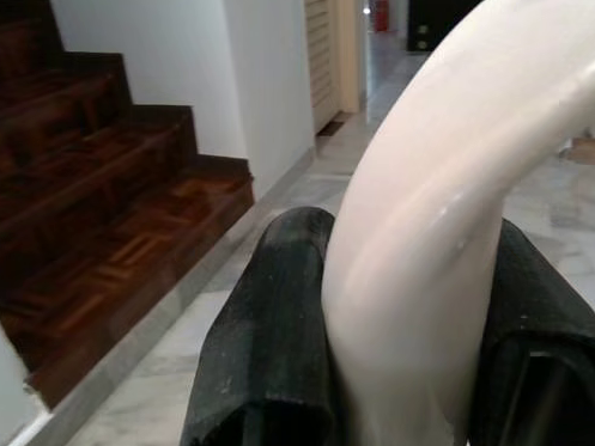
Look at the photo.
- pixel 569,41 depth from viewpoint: 6.3 cm.
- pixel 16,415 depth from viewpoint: 88.4 cm.
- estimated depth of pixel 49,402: 93.3 cm.
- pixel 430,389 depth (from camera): 5.9 cm.
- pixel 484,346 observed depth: 6.1 cm.
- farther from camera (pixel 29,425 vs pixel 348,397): Pixel 29,425.
